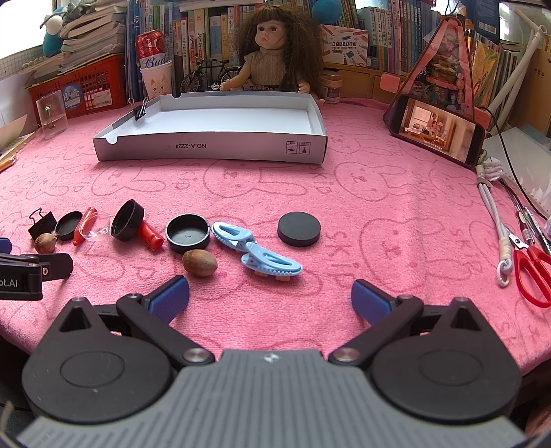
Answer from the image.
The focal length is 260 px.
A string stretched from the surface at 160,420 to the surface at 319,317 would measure 122 mm.
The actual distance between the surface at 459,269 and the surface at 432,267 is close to 29 mm.
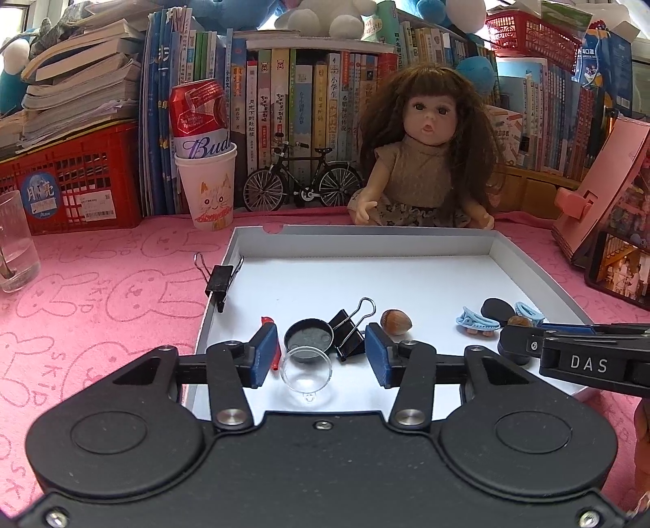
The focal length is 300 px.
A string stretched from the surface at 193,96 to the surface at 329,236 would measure 212 mm.
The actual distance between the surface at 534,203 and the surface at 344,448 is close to 575 mm.
